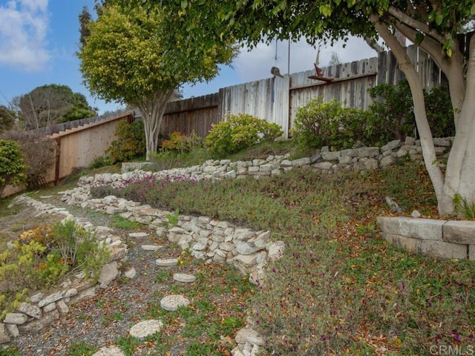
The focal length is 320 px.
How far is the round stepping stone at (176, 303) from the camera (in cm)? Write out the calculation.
Endpoints: (160, 304), (190, 302)
Physical size ≈ 30.2 cm
Size in pixels = √((190 - 160)² + (304 - 302)²) = 30 px
Depth = focal length · physical size / size in pixels = 320 · 30.2 / 30 = 322.1 cm
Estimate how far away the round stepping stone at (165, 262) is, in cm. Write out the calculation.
Endpoints: (155, 262), (178, 262)
Physical size ≈ 28.7 cm
Size in pixels = 178 - 155 = 23 px
Depth = focal length · physical size / size in pixels = 320 · 28.7 / 23 = 399.3 cm
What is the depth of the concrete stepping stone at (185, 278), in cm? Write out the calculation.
Endpoints: (172, 277), (195, 279)
Physical size ≈ 26.4 cm
Size in pixels = √((195 - 172)² + (279 - 277)²) = 23 px
Depth = focal length · physical size / size in pixels = 320 · 26.4 / 23 = 367.3 cm
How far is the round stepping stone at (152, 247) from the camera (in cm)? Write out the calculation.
Endpoints: (141, 246), (162, 248)
Physical size ≈ 30.2 cm
Size in pixels = √((162 - 141)² + (248 - 246)²) = 21 px
Depth = focal length · physical size / size in pixels = 320 · 30.2 / 21 = 460.2 cm
